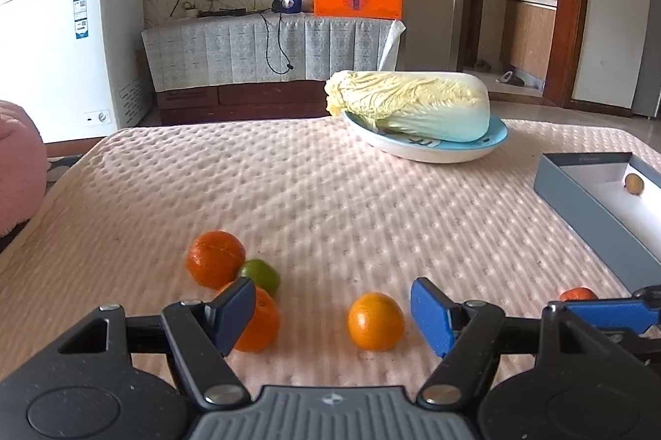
> After mirroring the image top-to-bottom, which would appear higher, the cabbage or the green lime?
The green lime
> Starting at the orange at pixel (x=374, y=320) and applying the offset to the green lime twice, on which side of the green lime do you land, right or left?
Left
> If this picture were rotated 90 degrees counterclockwise, which of the cabbage or the orange at pixel (x=374, y=320) would be further left?
The cabbage
> If a slot were just wide enough for the orange at pixel (x=374, y=320) to pass through, could the cabbage pass through it too?
No
> A robot computes the horizontal offset from the cabbage to the green lime in image pixels, with x increasing rightward. Is that offset negative or positive?
Negative
> Would the cabbage need a longer hook than the green lime to pull it in to the camera?
Yes
